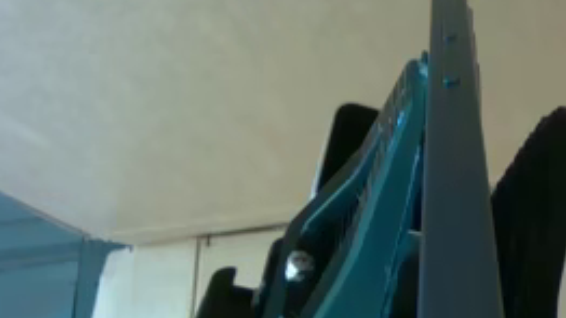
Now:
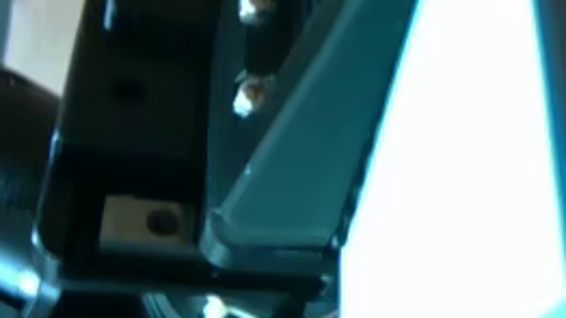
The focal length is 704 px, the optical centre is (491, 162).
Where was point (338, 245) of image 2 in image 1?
moved
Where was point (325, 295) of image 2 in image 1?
moved
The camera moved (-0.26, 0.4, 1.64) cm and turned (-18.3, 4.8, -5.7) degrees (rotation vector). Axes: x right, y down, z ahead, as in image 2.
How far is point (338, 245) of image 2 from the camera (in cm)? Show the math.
In image 1: it moved, so can't triangulate
Depth ≈ 12.1 cm
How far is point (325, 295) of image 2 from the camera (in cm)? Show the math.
In image 1: it moved, so can't triangulate
Depth ≈ 13.3 cm
